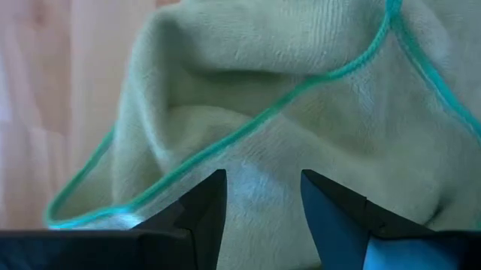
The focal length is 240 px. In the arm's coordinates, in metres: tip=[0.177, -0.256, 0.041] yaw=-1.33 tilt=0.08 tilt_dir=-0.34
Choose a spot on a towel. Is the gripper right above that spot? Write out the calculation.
Towel: pixel (279, 87)
Going straight down, the gripper lands at: (260, 164)
Offset right in the picture ≈ 0.012 m
Offset up in the picture ≈ 0.037 m
Picture right, in the arm's axes = (cos(yaw), sin(yaw)) = (cos(-1.33), sin(-1.33)) = (0.238, -0.971)
Picture up, in the arm's axes = (-sin(yaw), cos(yaw)) = (0.971, 0.238)
Move = offset right × picture right + offset up × picture up = 0.012 × (0.238, -0.971) + 0.037 × (0.971, 0.238) = (0.039, -0.003) m
New position = tip + move = (0.177, -0.256) + (0.039, -0.003) = (0.216, -0.259) m
Length of the move = √(0.039² + (-0.003)²) = 0.039 m
Lined up (within 0.02 m)? 0.039 ≥ 0.02, so no
